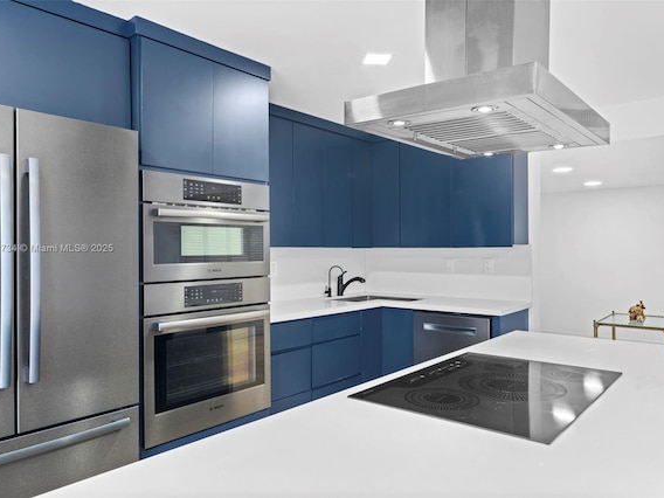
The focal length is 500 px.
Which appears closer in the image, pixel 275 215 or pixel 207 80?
pixel 207 80

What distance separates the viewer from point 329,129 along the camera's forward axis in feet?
13.3

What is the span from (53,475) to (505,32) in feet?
7.09

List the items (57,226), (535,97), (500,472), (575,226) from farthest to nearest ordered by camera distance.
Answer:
(575,226), (57,226), (535,97), (500,472)

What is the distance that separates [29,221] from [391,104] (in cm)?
131

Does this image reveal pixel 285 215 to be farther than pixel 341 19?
Yes

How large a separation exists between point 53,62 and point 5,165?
608mm

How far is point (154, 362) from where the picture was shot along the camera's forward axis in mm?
2283

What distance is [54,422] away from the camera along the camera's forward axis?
1.86 metres

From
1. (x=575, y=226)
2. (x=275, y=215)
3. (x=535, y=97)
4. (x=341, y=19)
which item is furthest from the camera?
(x=575, y=226)

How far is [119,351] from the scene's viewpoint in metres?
2.06

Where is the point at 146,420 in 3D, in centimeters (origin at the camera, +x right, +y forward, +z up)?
(-83, 224, -76)

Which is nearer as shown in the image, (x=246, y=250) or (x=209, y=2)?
(x=209, y=2)

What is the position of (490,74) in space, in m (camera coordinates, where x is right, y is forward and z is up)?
(0.39, 1.23, 0.43)

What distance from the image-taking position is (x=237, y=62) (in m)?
2.74

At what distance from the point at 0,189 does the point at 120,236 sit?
1.59ft

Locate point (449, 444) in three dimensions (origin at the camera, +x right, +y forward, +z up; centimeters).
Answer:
(25, 104, -41)

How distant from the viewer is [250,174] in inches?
110

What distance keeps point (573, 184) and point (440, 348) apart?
14.1 ft

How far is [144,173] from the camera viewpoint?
7.43ft

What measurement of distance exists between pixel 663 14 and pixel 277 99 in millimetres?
2257

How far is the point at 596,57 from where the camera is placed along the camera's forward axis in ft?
8.93

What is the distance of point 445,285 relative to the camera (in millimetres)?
4328
